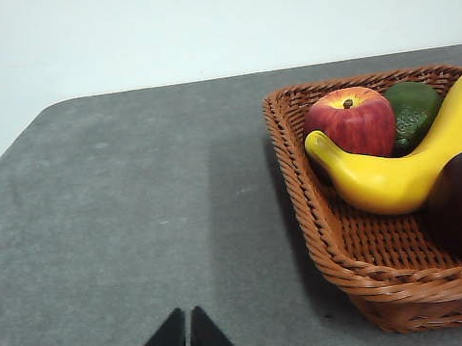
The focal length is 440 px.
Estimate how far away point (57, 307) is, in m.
0.305
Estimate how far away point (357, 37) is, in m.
0.665
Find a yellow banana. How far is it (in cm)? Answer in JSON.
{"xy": [379, 185], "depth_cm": 28.8}
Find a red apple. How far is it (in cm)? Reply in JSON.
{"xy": [356, 116], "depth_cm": 32.2}
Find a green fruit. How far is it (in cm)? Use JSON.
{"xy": [416, 101], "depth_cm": 35.8}
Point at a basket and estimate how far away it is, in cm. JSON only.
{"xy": [409, 286], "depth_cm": 19.6}
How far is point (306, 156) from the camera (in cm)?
33.6
